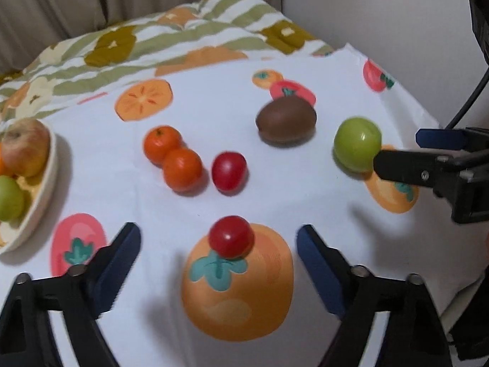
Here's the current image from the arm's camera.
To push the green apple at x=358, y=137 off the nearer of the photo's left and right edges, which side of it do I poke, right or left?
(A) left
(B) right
A

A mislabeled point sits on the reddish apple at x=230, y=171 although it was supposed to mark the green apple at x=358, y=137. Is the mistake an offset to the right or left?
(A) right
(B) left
B

